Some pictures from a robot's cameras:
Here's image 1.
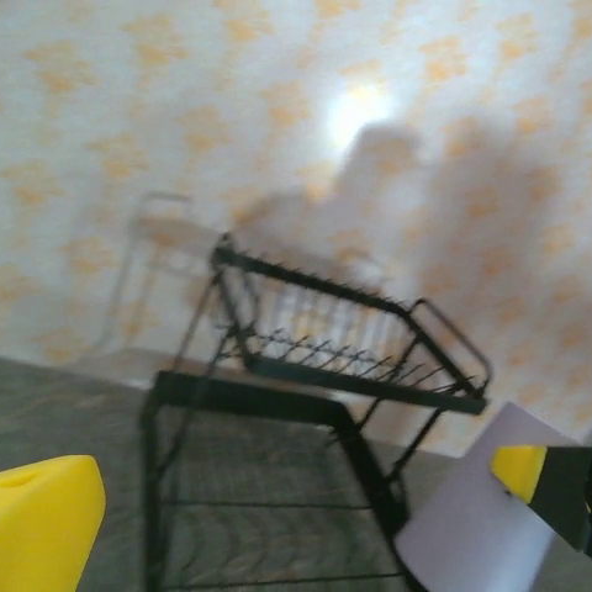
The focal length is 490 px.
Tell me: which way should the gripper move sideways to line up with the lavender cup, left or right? right
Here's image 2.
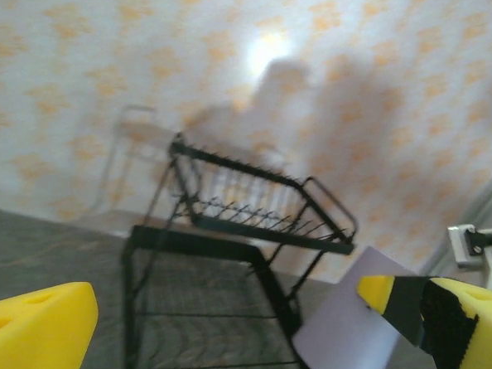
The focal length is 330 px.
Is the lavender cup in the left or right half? right
